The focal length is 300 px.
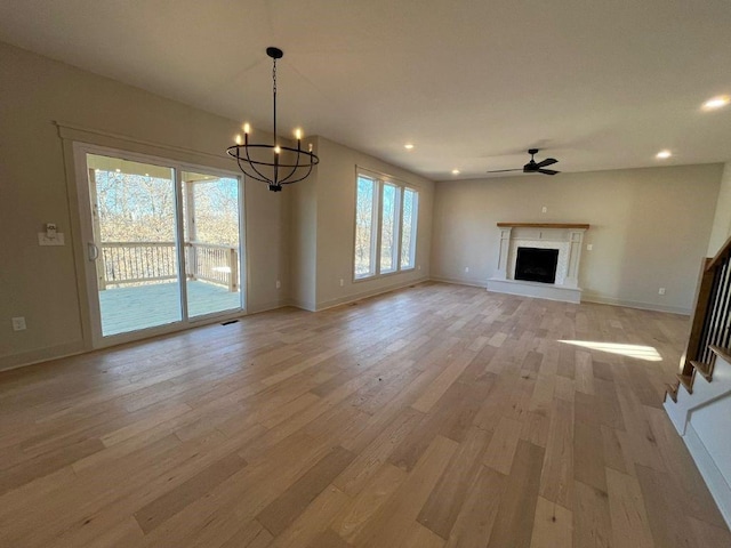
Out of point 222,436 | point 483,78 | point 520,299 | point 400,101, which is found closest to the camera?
point 222,436

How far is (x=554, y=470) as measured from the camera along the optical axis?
1.73 metres

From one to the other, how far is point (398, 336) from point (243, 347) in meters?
1.84

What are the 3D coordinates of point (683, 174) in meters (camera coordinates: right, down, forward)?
(5.64, -1.77, 5.30)

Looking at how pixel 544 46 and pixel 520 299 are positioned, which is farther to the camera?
pixel 520 299

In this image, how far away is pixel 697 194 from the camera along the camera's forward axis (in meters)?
5.23

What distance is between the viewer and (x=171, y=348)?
321 cm

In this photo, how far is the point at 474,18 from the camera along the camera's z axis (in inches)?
75.0

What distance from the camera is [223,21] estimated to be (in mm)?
2029

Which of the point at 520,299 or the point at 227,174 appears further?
the point at 520,299

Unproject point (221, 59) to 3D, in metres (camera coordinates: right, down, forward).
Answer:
(-1.21, -1.79, 2.50)

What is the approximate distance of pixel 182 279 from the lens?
373cm

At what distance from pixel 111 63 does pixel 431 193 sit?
6566 mm

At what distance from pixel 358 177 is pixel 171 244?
3141 millimetres

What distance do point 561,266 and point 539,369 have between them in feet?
14.4

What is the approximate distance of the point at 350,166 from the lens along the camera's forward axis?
5.12 meters

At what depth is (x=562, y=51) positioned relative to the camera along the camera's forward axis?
7.23ft

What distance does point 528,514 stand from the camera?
1458mm

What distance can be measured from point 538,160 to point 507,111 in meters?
2.54

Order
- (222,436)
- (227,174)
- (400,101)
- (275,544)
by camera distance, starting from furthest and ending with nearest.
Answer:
(227,174), (400,101), (222,436), (275,544)

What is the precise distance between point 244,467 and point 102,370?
1.99 meters

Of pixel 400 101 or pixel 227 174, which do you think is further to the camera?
pixel 227 174

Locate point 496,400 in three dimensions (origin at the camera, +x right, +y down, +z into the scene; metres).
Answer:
(1.07, 1.04, 2.45)
